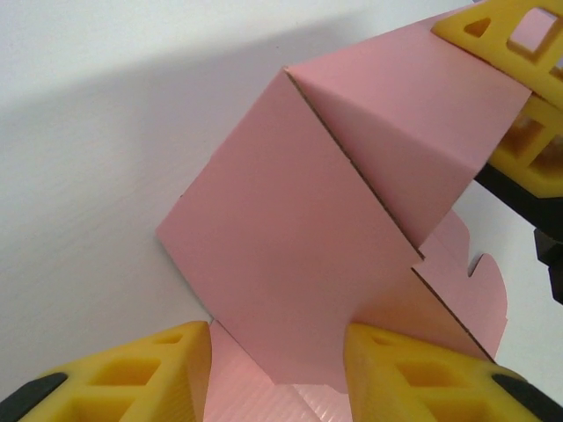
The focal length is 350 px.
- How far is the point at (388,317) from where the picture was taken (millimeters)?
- 83 millimeters
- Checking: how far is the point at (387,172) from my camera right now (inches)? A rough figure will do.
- 3 inches
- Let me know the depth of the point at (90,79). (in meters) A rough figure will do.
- 0.16 meters
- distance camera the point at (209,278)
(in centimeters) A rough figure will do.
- 13 centimeters
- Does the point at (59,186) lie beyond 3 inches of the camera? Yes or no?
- yes
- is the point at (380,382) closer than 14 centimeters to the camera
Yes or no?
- yes
